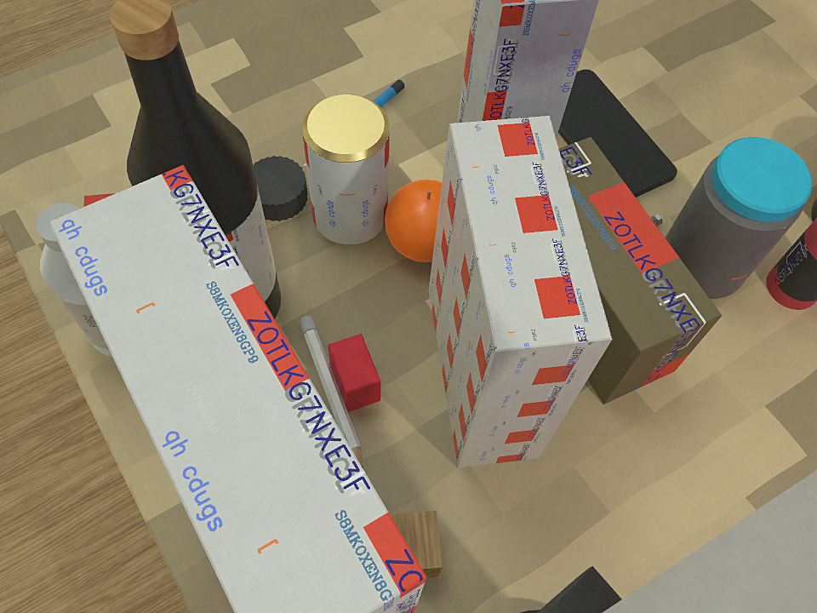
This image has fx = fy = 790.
Operator: Looking at this photo, what's the depth of the pencil at 330,385, in centimeters? Format: JSON
Robot: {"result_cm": 61.4}
Operator: Depth reading at the block at 355,372, in centimeters? Format: JSON
Robot: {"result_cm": 58.5}
Operator: How far is it from the pencil at 330,385 over to point 694,358, in centimeters? Format: JSON
Robot: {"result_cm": 29.9}
Operator: What is the distance between the cap at 281,187 and the block at 355,372, measured point to point, in centimeters? Format: JSON
Robot: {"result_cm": 19.4}
Operator: Depth of the box at 511,290 from the viewer, in centimeters? Format: JSON
Robot: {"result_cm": 42.7}
